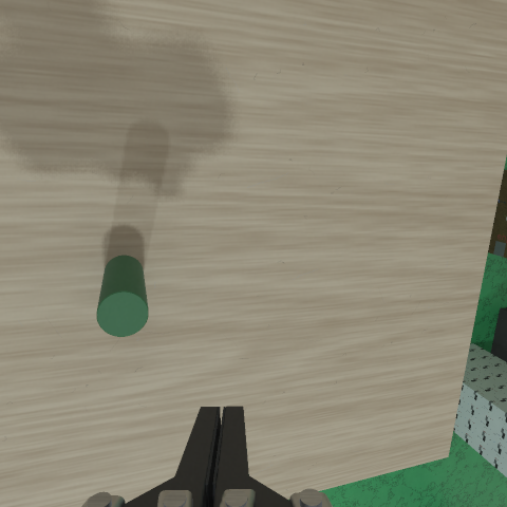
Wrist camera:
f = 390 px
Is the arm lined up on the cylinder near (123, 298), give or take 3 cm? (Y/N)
N
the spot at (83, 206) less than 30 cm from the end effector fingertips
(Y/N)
Y
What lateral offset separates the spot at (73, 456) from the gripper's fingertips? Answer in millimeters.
Should be 134 mm left.
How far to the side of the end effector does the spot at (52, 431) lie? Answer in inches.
My estimate is 5.7 in left.
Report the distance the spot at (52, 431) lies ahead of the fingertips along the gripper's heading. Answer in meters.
Still 0.166 m.
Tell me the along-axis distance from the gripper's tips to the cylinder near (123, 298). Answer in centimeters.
Looks like 9.6 cm.
